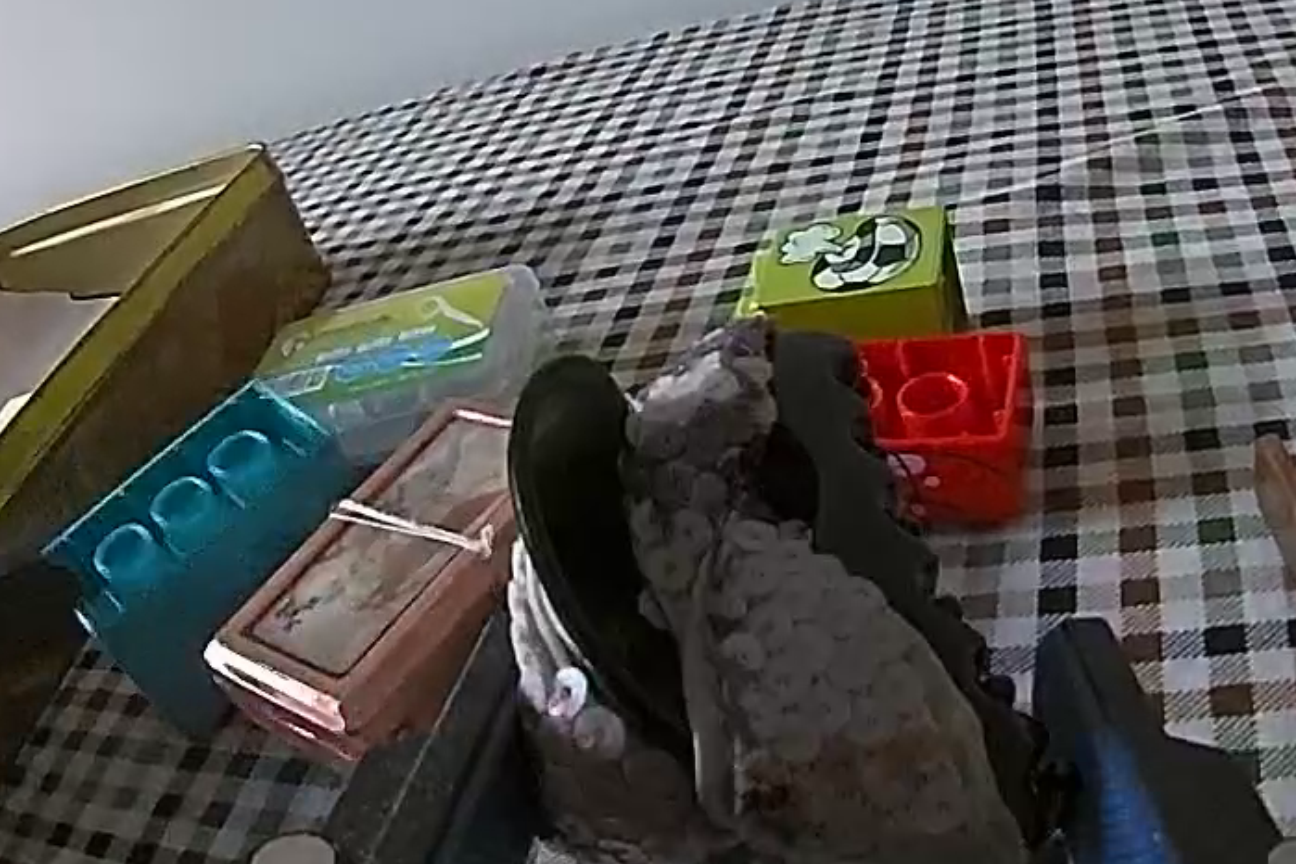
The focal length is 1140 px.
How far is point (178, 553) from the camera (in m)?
0.196
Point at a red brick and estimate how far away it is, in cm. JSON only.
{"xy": [948, 416], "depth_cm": 19.7}
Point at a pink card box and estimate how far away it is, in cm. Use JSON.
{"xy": [382, 551], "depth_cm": 17.8}
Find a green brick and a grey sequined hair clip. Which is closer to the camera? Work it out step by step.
Green brick: at (851, 269), depth ≈ 22.4 cm
Grey sequined hair clip: at (779, 609), depth ≈ 10.0 cm
Depths: 10.0 < 22.4
Closer to the camera: grey sequined hair clip
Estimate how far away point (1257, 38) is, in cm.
34.4
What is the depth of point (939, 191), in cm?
30.2
